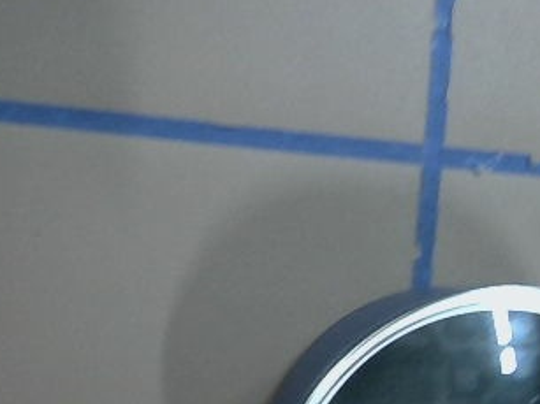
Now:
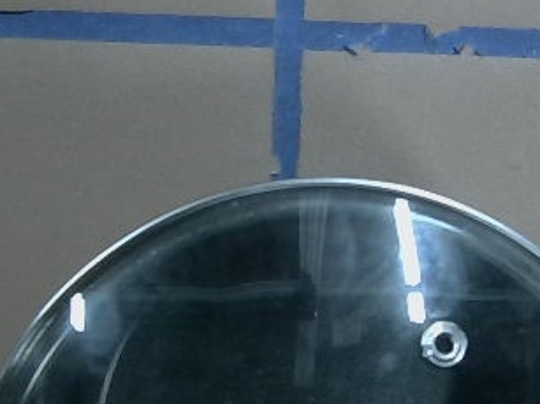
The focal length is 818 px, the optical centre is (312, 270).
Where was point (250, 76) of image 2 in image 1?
[403, 186]
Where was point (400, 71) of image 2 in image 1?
[510, 187]
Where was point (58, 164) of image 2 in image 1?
[258, 244]
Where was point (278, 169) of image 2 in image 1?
[419, 256]
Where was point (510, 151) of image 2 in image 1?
out of view
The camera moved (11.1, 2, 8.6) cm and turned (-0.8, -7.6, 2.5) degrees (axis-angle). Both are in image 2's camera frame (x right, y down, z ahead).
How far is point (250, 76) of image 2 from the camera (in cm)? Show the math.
Same point in image 1: (403, 186)
Lens distortion: small
Without the rotation = (403, 186) rotated by (0.8, 7.6, -2.5) degrees = (511, 166)
Shift in x = 511 − 250 = 261 px
Pixels from centre = 511 − 312 = 199 px
Depth = (focal length × move right − pixels from centre × move ahead) / shift = (818 × 11.1 − 199 × 8.6) / 261 = (9079.8 − 1711.4) / 261 = 7368.4 / 261 = 28.2 cm
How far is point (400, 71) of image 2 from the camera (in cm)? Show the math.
Same point in image 1: (510, 187)
Lens distortion: small
Without the rotation = (510, 187) rotated by (0.8, 7.6, -2.5) degrees = (625, 160)
Shift in x = 625 − 400 = 225 px
Pixels from centre = 625 − 312 = 313 px
Depth = (focal length × move right − pixels from centre × move ahead) / shift = (818 × 11.1 − 313 × 8.6) / 225 = (9079.8 − 2691.8) / 225 = 6388 / 225 = 28.4 cm
